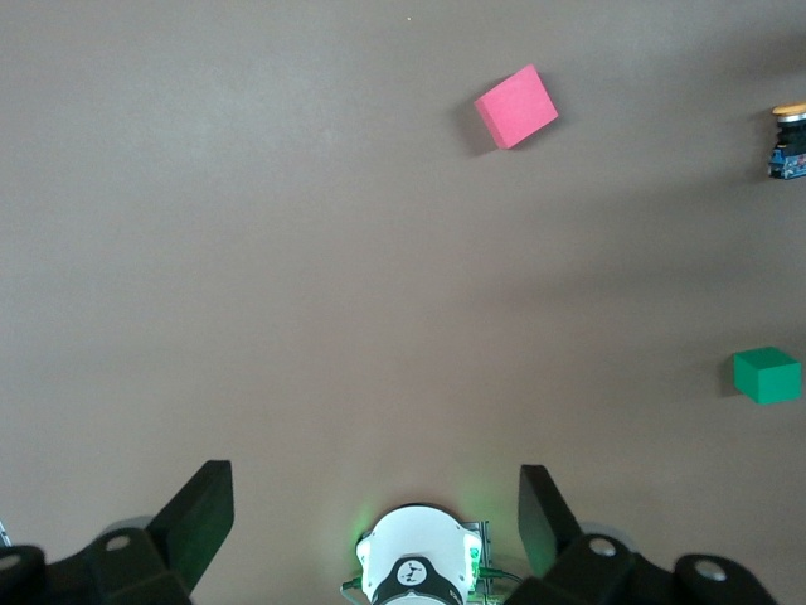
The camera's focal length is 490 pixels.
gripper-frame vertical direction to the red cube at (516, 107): up
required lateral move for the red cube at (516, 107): right
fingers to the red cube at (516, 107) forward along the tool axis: 355 millimeters
